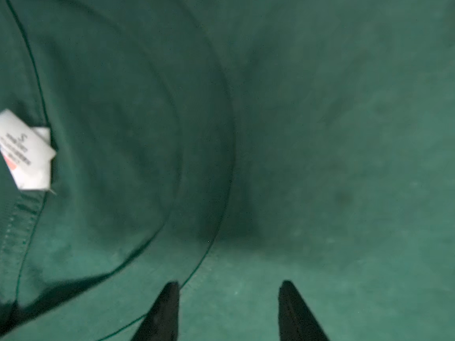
Vertical direction of the dark green tee at pixel [315, 90] from the white label at pixel [27, 152] in the frame: up
In the photo, the dark green tee at pixel [315, 90] appears, relative to the white label at pixel [27, 152], more to the right.
